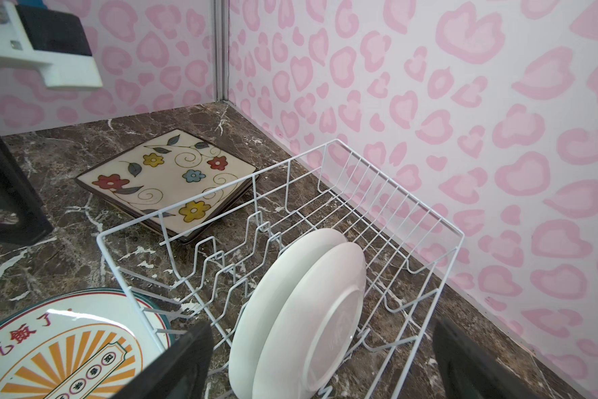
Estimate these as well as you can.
Q1. how much further forward from the fingertips to the round white plate seen at (x=278, y=283)
1: 0.049 m 2: 0.092 m 3: 0.175 m
A1. 2

Q2. In this wrist-cam shot, is the round white plate seen at (x=278, y=283) right of the fingers?
1: Yes 2: No
A2. 2

